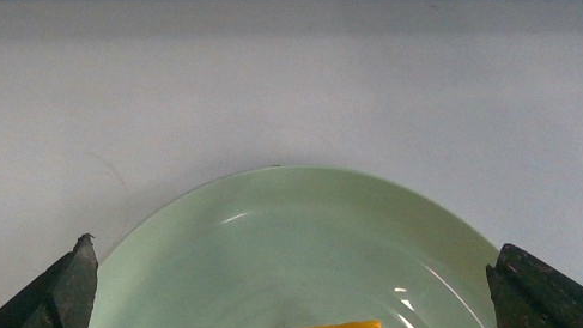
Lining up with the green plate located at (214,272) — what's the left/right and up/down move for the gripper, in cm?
left 2.0 centimeters / down 5.6 centimeters

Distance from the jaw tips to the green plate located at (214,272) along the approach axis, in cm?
5.9 centimeters

